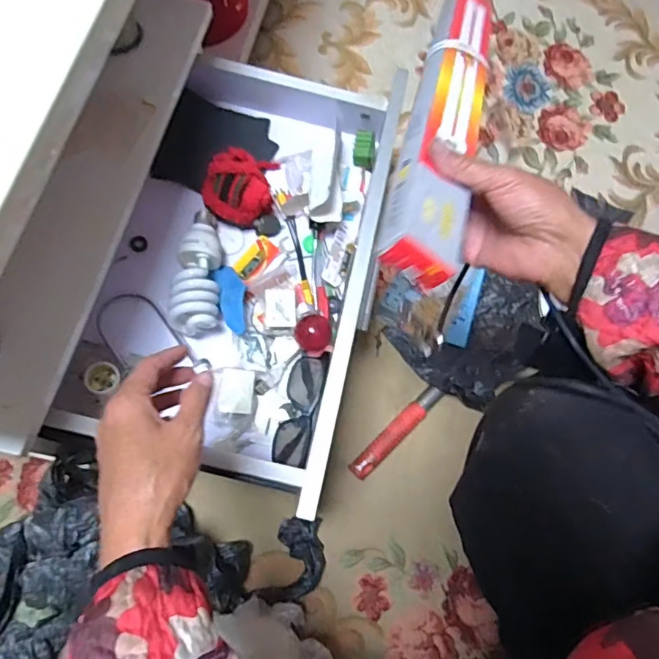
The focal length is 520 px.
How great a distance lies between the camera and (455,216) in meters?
0.35

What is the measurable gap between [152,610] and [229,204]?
45.9 cm

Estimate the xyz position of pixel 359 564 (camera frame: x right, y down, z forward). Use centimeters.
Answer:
(3.8, 29.1, 64.6)

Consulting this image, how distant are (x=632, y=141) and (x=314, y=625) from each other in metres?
0.88

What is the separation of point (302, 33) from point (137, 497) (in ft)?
2.78

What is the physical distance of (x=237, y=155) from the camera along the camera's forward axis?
23.98 inches

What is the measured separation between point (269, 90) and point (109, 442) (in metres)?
0.51

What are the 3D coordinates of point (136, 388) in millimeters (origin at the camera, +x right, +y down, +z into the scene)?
(-132, 40, 358)

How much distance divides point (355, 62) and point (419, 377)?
55.3cm

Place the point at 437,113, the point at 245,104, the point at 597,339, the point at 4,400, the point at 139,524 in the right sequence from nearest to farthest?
the point at 139,524 < the point at 597,339 < the point at 437,113 < the point at 4,400 < the point at 245,104

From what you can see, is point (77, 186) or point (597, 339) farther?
point (77, 186)

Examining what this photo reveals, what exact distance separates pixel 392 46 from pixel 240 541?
82.0cm

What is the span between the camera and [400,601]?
25.07 inches

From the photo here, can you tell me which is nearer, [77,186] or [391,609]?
[77,186]

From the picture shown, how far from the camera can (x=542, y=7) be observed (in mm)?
949

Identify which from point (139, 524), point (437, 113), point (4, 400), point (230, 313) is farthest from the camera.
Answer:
point (230, 313)

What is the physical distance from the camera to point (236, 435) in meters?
0.60

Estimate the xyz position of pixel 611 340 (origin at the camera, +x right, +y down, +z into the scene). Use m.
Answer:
(0.178, 0.007, 0.329)

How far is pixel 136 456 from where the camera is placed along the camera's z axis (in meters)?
0.32

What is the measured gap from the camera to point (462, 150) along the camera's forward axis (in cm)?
40.0

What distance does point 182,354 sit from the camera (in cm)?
41.2

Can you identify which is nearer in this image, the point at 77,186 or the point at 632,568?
the point at 632,568

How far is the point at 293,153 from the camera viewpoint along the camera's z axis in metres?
0.69
